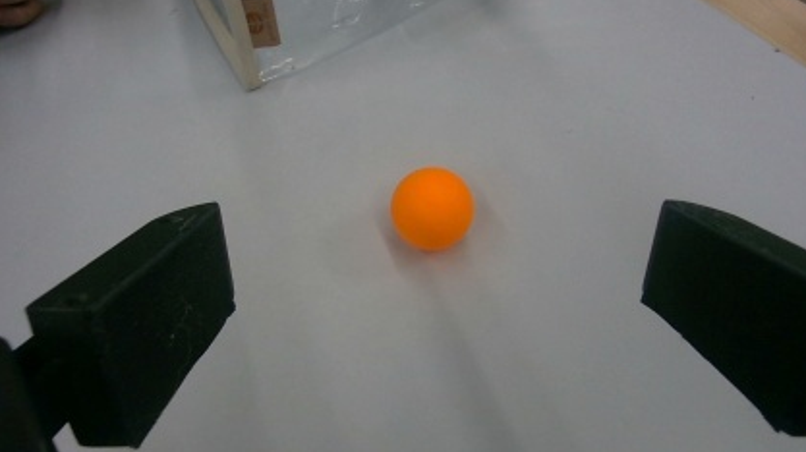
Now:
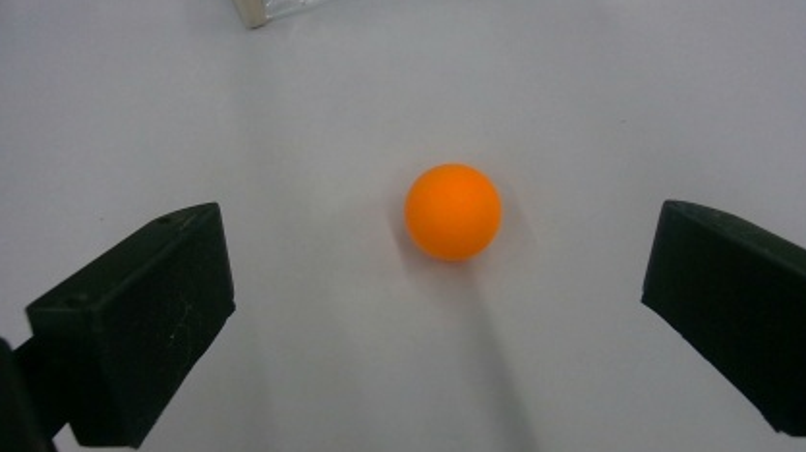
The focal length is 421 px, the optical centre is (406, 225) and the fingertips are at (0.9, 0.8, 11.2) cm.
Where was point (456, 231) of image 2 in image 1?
[436, 220]
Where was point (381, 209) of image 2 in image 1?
[370, 217]
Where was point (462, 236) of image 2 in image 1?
[442, 227]
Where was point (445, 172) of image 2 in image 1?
[423, 174]
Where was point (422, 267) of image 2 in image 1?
[409, 263]
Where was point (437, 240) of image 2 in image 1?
[420, 230]
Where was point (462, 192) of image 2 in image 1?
[439, 188]
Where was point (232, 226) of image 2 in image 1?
[232, 236]
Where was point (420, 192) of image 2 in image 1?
[403, 191]
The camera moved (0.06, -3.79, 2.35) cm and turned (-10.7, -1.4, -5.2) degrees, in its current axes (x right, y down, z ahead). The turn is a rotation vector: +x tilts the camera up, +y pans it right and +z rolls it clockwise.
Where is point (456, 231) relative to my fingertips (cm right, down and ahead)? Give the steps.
In image 1: (436, 220)
Lens distortion: small
Without the rotation = (436, 220) rotated by (10.7, 1.4, 5.2) degrees = (451, 144)
Shift in y = 144 - 231 = -87 px
Pixels from centre = 144 - 225 = -81 px
Depth = (focal length · move down - pixels from centre · move ahead) / shift = (421 · (-3.79) - (-81) · 2.35) / (-87) = (-1595.59 - (-190.35)) / (-87) = -1405.24 / (-87) = 16.2 cm
Right of the camera = (x - centre x) · depth / focal length = (456 - 406) · 16.2 / 421 = 1.9 cm
Down from the camera = (y - centre y) · depth / focal length = (231 - 225) · 16.2 / 421 = 0.2 cm
From the fingertips = (right, down, depth) - fingertips = (1.9, 0.2, 16.2) - (0.9, 0.8, 11.2) = (1.0, -0.6, 5.0) cm
Between the fingers? no
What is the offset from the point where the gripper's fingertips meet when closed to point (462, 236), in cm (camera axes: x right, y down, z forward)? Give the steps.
In image 1: (442, 227)
Lens distortion: small
Without the rotation = (442, 227) rotated by (10.7, 1.4, 5.2) degrees = (456, 151)
Shift in y = 151 - 236 = -85 px
Pixels from centre = 151 - 225 = -74 px
Depth = (focal length · move down - pixels from centre · move ahead) / shift = (421 · (-3.79) - (-74) · 2.35) / (-85) = (-1595.59 - (-173.9)) / (-85) = -1421.69 / (-85) = 16.7 cm
Right of the camera = (x - centre x) · depth / focal length = (462 - 406) · 16.7 / 421 = 2.2 cm
Down from the camera = (y - centre y) · depth / focal length = (236 - 225) · 16.7 / 421 = 0.4 cm
From the fingertips = (right, down, depth) - fingertips = (2.2, 0.4, 16.7) - (0.9, 0.8, 11.2) = (1.3, -0.4, 5.5) cm
Between the fingers? no
